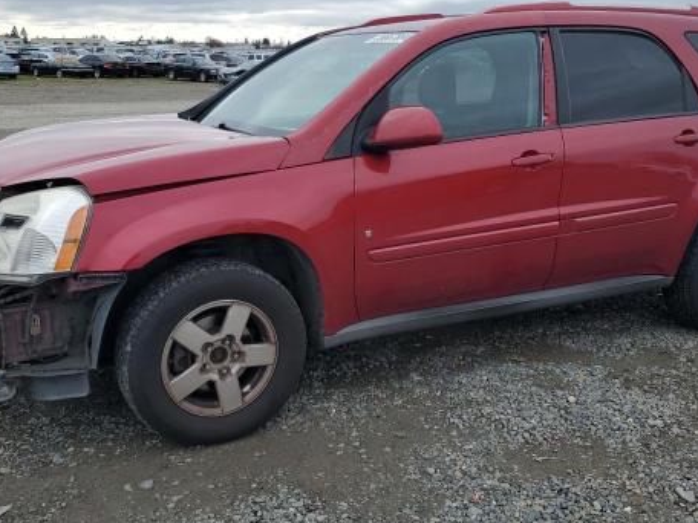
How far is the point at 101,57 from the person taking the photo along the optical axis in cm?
4314

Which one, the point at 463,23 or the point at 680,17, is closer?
the point at 463,23

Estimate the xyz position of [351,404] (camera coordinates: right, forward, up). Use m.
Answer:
(0.01, 3.68, -0.66)

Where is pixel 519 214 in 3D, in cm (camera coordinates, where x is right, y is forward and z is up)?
(81, 373, 22)

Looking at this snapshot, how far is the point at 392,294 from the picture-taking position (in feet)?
11.7

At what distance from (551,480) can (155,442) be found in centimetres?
162

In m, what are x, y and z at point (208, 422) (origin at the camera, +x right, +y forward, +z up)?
(-0.57, 3.26, -0.66)

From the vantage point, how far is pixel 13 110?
20.8m

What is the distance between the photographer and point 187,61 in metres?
41.0

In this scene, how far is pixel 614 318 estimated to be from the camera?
4764mm

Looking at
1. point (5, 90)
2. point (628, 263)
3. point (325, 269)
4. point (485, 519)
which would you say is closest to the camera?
point (485, 519)

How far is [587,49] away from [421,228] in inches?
55.1

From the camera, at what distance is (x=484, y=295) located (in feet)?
12.5

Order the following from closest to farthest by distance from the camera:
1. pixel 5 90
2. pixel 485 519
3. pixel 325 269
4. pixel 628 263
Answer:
pixel 485 519, pixel 325 269, pixel 628 263, pixel 5 90

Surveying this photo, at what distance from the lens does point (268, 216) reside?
3.21 metres

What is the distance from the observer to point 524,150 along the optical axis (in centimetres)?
370

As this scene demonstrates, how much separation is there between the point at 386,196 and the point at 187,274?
912mm

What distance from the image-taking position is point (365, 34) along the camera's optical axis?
4.12 m

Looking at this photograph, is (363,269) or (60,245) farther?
(363,269)

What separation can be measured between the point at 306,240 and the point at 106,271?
2.67 feet

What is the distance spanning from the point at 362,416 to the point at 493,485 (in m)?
0.75

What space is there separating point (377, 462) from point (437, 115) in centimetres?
157

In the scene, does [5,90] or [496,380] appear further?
[5,90]
